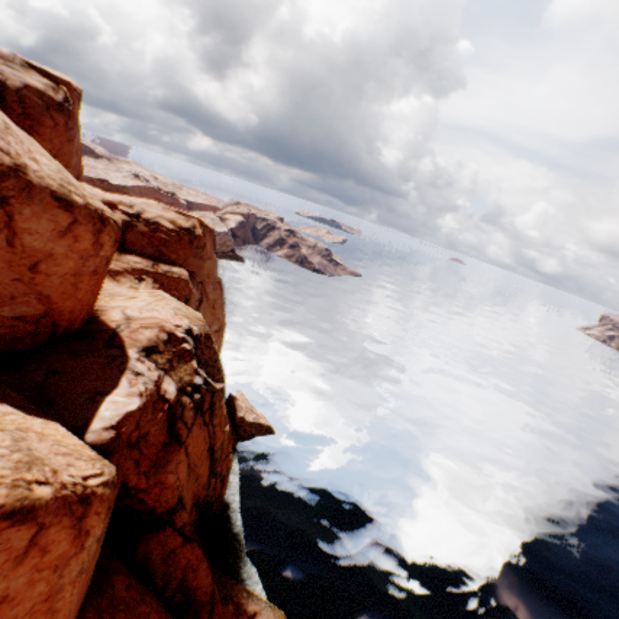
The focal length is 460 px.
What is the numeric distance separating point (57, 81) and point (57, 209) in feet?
40.3

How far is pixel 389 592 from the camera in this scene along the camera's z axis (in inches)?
1360

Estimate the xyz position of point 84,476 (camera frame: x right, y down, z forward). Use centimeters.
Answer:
(-884, 675, 1925)

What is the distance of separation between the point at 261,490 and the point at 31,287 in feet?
85.9

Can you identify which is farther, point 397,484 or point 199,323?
point 397,484

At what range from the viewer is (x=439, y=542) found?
41476mm

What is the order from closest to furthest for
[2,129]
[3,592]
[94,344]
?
[3,592] < [2,129] < [94,344]

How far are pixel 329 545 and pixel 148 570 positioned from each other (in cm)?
1680

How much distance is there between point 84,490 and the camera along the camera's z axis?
18735mm

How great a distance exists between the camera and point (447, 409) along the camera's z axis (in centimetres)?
7229

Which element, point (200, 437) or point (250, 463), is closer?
point (200, 437)

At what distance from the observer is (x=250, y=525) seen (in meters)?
37.7

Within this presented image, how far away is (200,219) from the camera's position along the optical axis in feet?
174

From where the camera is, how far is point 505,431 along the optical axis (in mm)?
70425

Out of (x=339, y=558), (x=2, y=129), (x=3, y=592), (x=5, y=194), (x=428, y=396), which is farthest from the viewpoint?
(x=428, y=396)

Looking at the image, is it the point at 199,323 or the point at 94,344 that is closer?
the point at 94,344

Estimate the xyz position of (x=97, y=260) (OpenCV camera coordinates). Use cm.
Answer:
(-1212, -274, 2855)

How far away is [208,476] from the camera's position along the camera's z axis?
33.4 metres

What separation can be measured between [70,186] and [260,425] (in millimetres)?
31038

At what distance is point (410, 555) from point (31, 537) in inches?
1252

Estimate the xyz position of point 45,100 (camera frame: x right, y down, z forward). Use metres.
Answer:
(-16.14, -12.83, 31.21)

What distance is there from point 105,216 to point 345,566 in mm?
30660

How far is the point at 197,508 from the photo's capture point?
33.4 m
